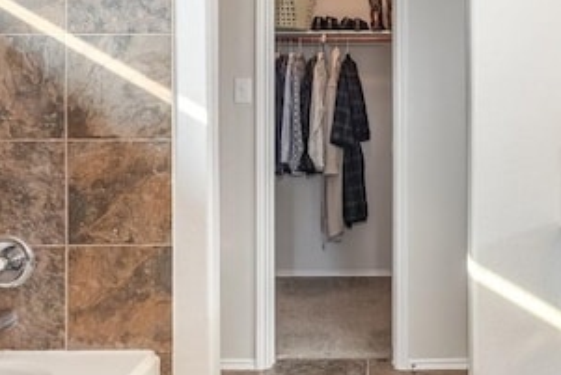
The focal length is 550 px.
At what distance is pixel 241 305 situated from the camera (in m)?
2.69

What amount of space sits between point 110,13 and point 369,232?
9.06 feet

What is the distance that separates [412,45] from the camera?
240cm

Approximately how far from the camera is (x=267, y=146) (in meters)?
2.59

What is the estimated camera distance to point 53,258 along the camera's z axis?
1885 mm

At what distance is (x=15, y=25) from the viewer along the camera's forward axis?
182cm

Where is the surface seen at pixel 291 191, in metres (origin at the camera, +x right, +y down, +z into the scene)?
(0.11, 0.02, 4.14)

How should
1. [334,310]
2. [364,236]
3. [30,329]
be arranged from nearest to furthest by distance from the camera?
[30,329], [334,310], [364,236]

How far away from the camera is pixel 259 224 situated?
8.56ft

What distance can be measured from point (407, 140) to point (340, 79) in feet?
3.96

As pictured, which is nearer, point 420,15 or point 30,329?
point 30,329

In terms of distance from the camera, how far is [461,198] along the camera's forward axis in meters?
2.46

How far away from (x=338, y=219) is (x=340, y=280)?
0.47 metres

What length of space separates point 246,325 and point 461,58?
1594 mm

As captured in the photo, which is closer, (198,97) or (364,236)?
(198,97)

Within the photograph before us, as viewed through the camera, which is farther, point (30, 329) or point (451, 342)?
point (451, 342)

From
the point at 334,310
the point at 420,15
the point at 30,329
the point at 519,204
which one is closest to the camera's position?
the point at 519,204

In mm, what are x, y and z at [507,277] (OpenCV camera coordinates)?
(713, 281, 1644)

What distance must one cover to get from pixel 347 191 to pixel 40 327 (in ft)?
7.48

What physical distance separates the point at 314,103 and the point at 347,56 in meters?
0.38

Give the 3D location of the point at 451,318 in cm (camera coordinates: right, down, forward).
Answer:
(81, 61, 252)

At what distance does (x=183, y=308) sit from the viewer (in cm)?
184

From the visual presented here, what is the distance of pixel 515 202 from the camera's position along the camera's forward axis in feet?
5.30
